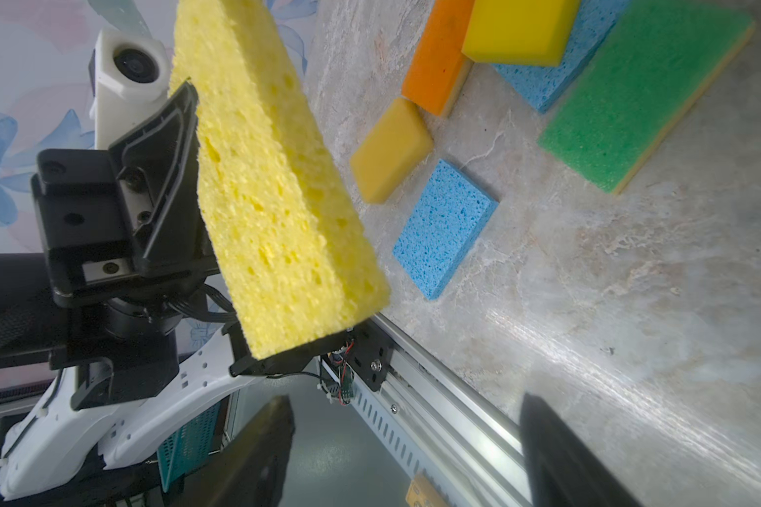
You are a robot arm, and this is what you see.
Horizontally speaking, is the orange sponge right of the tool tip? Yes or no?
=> yes
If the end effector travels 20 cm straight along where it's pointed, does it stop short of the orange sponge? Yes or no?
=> yes
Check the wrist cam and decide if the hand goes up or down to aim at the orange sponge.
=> up
